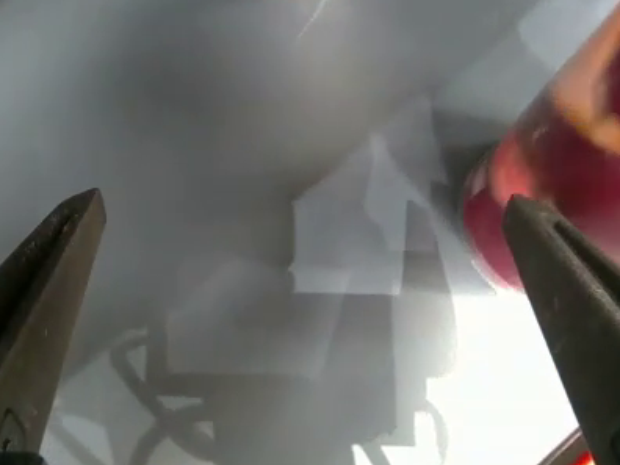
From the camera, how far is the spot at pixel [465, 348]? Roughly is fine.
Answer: 7 in.
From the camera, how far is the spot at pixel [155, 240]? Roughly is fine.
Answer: 7 in.
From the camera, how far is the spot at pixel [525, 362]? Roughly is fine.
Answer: 7 in.
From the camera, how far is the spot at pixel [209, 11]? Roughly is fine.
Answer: 8 in.
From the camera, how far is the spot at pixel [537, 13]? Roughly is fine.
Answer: 8 in.
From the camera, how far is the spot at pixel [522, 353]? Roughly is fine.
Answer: 7 in.
